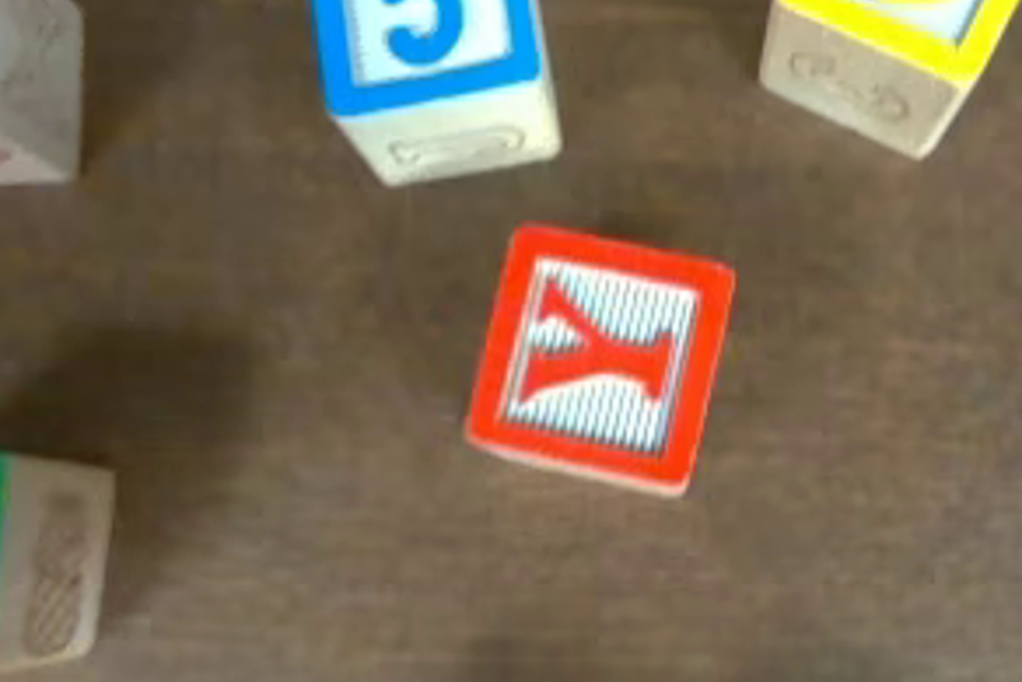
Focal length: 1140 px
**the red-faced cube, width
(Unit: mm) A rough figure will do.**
~30 mm

